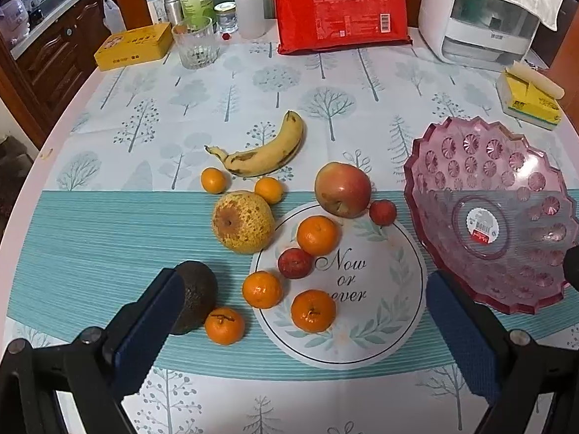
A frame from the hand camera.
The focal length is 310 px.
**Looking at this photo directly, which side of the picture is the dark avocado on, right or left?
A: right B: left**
B

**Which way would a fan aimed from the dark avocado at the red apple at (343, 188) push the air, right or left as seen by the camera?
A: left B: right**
B

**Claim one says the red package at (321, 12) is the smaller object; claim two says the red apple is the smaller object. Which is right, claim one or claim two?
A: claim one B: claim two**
B

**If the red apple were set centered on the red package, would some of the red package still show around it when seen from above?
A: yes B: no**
A

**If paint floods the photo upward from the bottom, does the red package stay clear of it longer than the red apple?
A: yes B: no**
A

